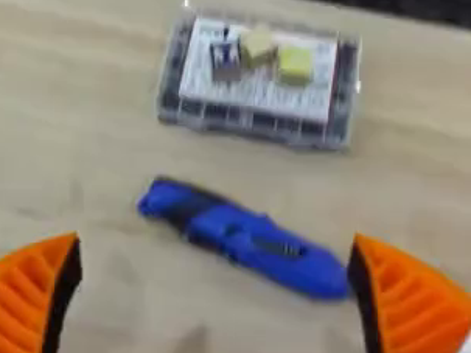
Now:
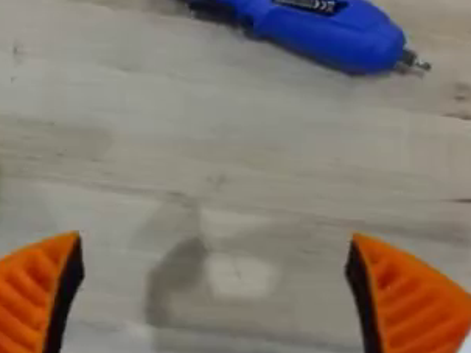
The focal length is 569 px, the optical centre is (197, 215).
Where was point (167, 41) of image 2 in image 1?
[168, 263]
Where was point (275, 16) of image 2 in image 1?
[254, 256]
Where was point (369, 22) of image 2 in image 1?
[325, 266]
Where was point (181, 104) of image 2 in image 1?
[175, 315]
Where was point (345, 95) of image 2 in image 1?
[308, 317]
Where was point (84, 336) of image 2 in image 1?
out of view
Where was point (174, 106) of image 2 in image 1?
[170, 316]
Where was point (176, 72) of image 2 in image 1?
[174, 288]
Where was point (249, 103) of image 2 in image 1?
[231, 318]
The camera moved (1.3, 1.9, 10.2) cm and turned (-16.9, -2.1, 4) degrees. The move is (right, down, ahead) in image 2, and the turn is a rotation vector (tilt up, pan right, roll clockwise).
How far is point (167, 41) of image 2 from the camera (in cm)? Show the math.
Match in image 1: (168, 263)
Lens distortion: small
Corrected for the turn = (168, 263) rotated by (16.9, 2.1, -4) degrees = (186, 95)
Shift in y = 95 − 41 = 54 px
Pixels from centre = 95 − 215 = -120 px
Depth = (focal length × move down − pixels from centre × move ahead) ÷ shift = (569 × 1.9 − (-120) × 10.2) ÷ 54 = (1081.1 − (-1224)) ÷ 54 = 2305.1 ÷ 54 = 42.7 cm
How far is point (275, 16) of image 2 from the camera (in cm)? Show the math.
Match in image 1: (254, 256)
Lens distortion: small
Corrected for the turn = (254, 256) rotated by (16.9, 2.1, -4) degrees = (274, 81)
Shift in y = 81 − 16 = 65 px
Pixels from centre = 81 − 215 = -134 px
Depth = (focal length × move down − pixels from centre × move ahead) ÷ shift = (569 × 1.9 − (-134) × 10.2) ÷ 65 = (1081.1 − (-1366.8)) ÷ 65 = 2447.9 ÷ 65 = 37.7 cm
